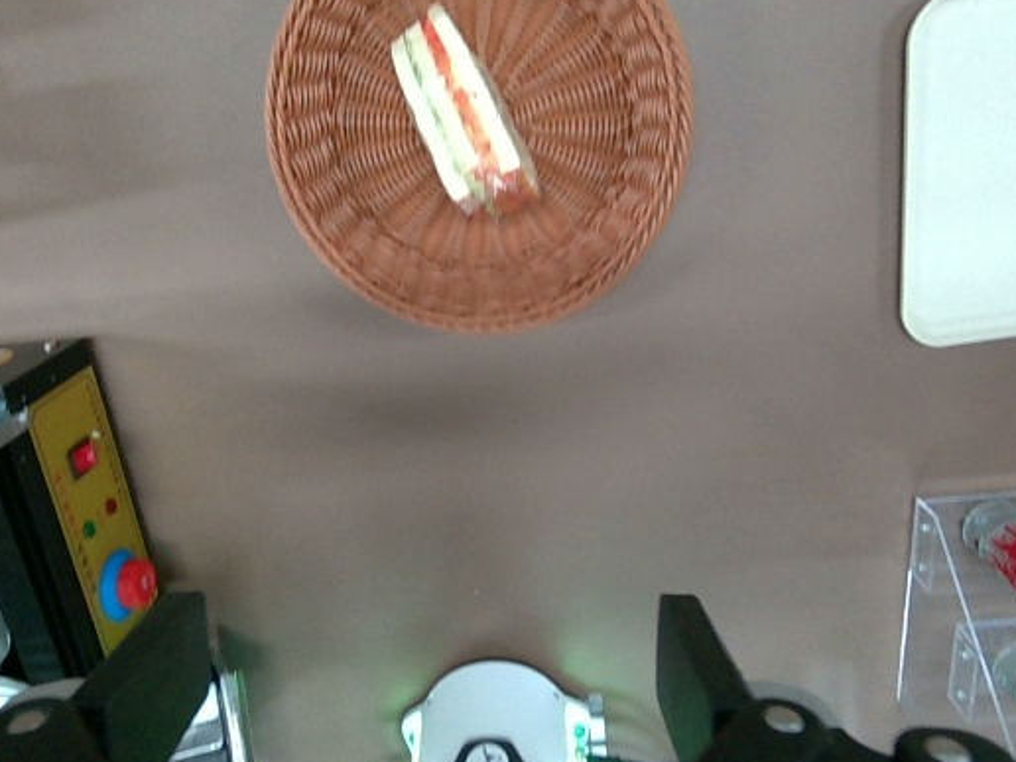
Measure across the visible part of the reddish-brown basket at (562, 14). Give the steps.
True size ≈ 28.8 cm
Edge pixels: (270, 73), (687, 143)
Apparent size = √((687 - 270)² + (143 - 73)²) = 423 px
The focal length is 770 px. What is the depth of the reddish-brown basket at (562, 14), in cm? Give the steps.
Depth = focal length × true size / apparent size = 770 × 28.8 / 423 = 52.4 cm
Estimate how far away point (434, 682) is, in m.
0.758
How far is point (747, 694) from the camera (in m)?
0.116
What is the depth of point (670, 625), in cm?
13.6
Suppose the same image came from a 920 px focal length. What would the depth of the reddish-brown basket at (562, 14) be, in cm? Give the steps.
Depth = focal length × true size / apparent size = 920 × 28.8 / 423 = 62.6 cm
